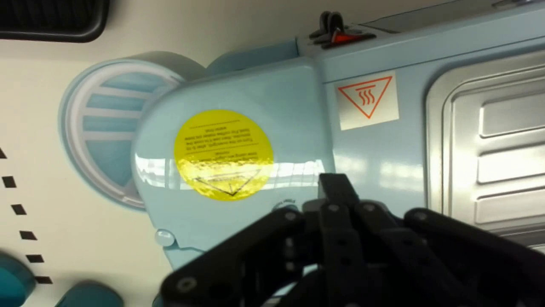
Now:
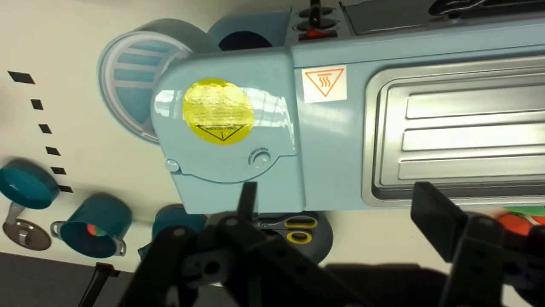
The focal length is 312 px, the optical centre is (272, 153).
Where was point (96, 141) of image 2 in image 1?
[78, 218]
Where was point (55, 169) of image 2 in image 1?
[30, 256]
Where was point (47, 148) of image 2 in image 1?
[22, 233]
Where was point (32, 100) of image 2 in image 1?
[4, 178]
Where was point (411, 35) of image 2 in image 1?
[481, 20]
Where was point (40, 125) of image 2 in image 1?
[13, 206]
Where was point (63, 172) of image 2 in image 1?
[40, 260]
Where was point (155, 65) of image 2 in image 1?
[137, 109]
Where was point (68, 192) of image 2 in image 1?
[46, 284]
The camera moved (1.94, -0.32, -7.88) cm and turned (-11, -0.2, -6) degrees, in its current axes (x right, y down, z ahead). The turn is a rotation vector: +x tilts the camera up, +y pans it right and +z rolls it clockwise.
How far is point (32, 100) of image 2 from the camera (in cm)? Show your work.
In image 1: (4, 178)
Lens distortion: small
With the camera's turn undone = (4, 178) rotated by (11, 0.2, 6) degrees = (5, 90)
Disparity in x = 5 - 32 = -27 px
Pixels from centre = 5 - 272 = -267 px
Depth = (focal length · move right - pixels from centre · move ahead) / disparity = (312 · 1.94 - (-267) · (-7.88)) / (-27) = (605.28 - 2103.96) / (-27) = -1498.68 / (-27) = 55.5 cm
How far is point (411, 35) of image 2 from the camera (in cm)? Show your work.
In image 1: (481, 20)
Lens distortion: small
With the camera's turn undone = (481, 20) rotated by (11, 0.2, 6) degrees = (522, -32)
Disparity in x = 522 - 411 = 111 px
Pixels from centre = 522 - 272 = 250 px
Depth = (focal length · move right - pixels from centre · move ahead) / disparity = (312 · 1.94 - 250 · (-7.88)) / 111 = (605.28 - (-1970)) / 111 = 2575.28 / 111 = 23.2 cm
